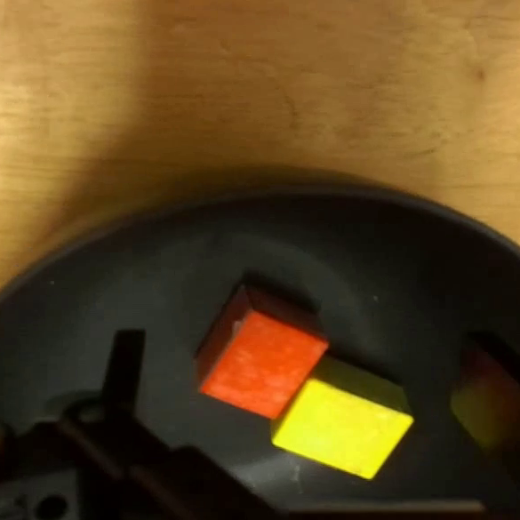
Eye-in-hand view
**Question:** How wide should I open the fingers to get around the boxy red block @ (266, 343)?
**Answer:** 1.2 in

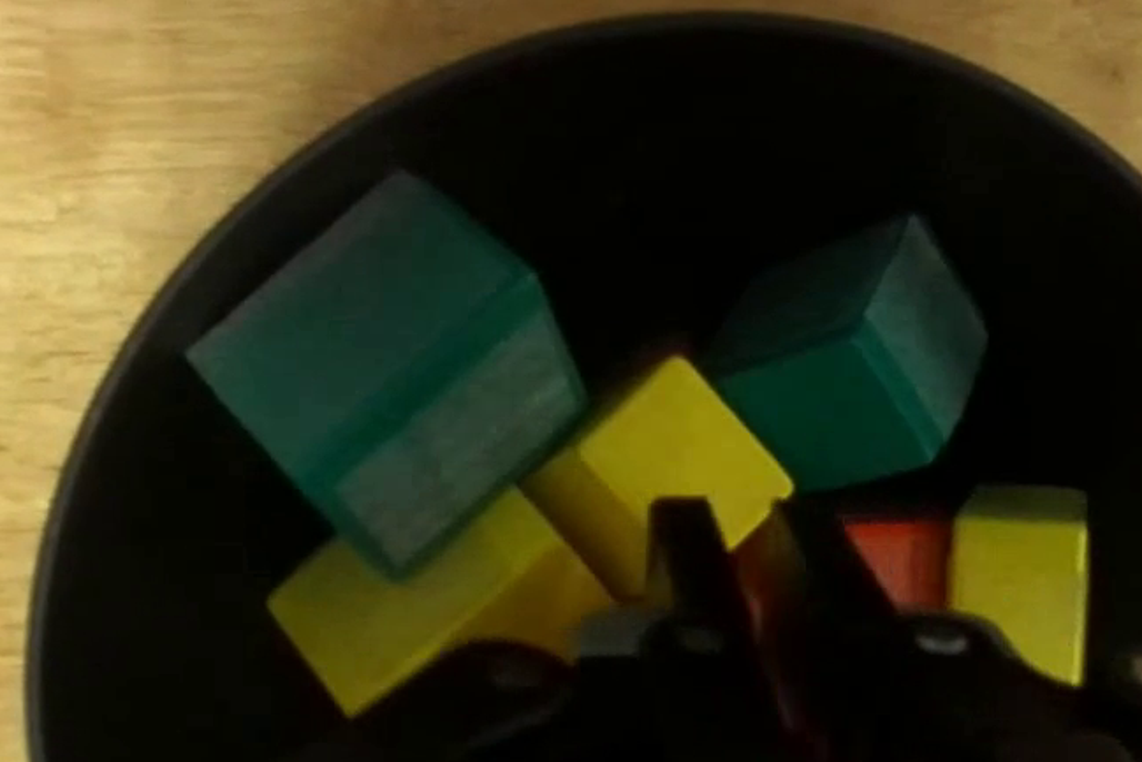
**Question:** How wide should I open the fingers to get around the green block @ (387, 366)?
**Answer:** 1.6 in

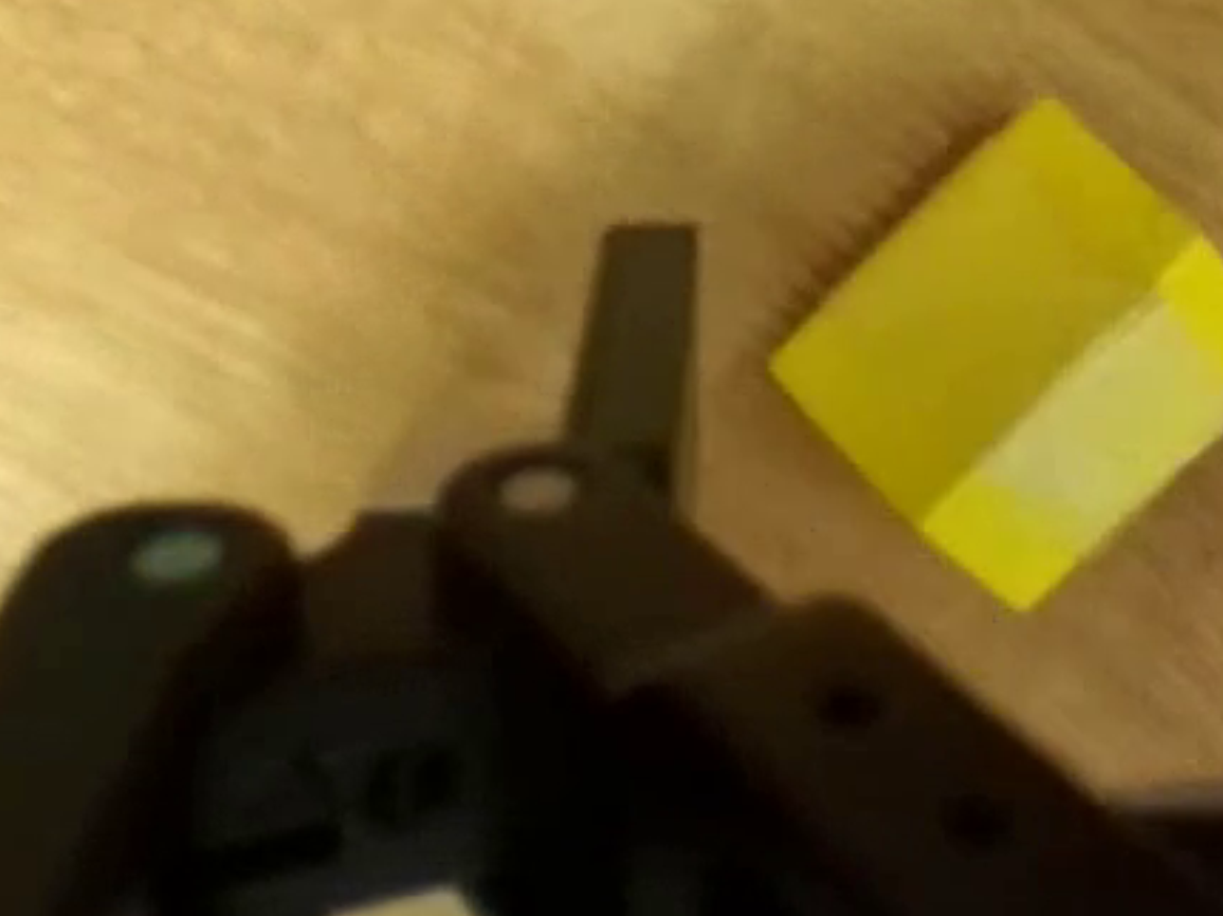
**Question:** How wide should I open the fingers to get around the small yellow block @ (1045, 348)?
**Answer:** 1.6 in

